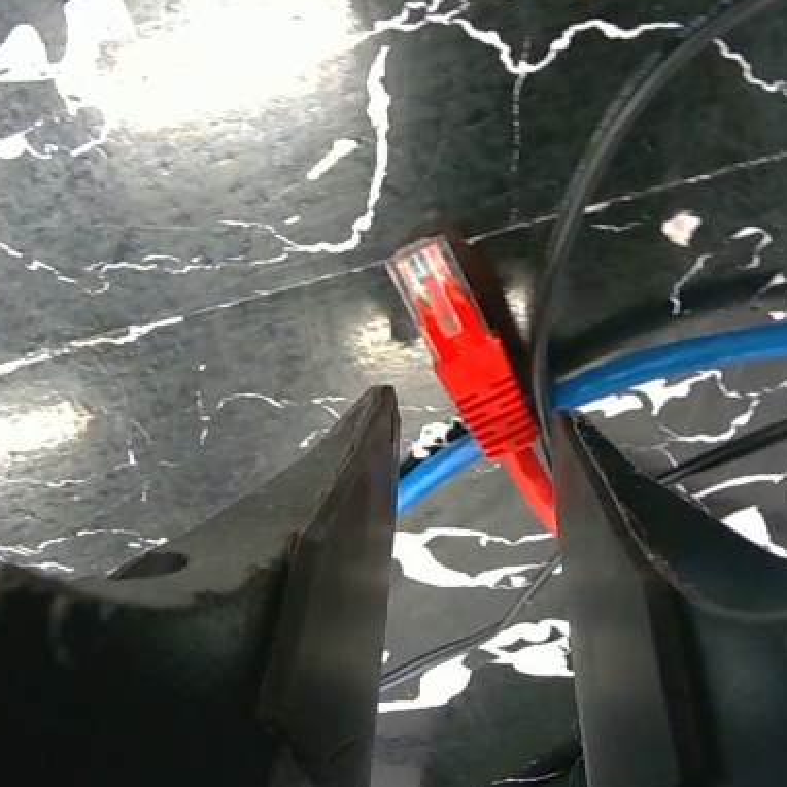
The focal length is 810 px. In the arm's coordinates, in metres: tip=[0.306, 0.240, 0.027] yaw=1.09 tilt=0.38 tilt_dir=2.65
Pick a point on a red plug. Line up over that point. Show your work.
Red plug: at (472, 363)
Spot straight below the gripper: (468, 410)
Gap right in the picture ≈ 0.001 m
Gap up in the picture ≈ 0.009 m
Picture right, in the arm's axes = (cos(yaw), sin(yaw)) = (cos(1.09), sin(1.09)) = (0.462, 0.887)
Picture up, in the arm's axes = (-sin(yaw), cos(yaw)) = (-0.887, 0.462)
Move = gap right * picture right + gap up * picture up = 0.001 * (0.462, 0.887) + 0.009 * (-0.887, 0.462) = (-0.008, 0.005) m
Goal = tip + move = (0.306, 0.240) + (-0.008, 0.005) = (0.298, 0.245) m
Length of the move = sqrt((-0.008)^2 + 0.005^2) = 0.009 m
Lined up before moving (within 0.02 m)? 0.009 < 0.02, so yes
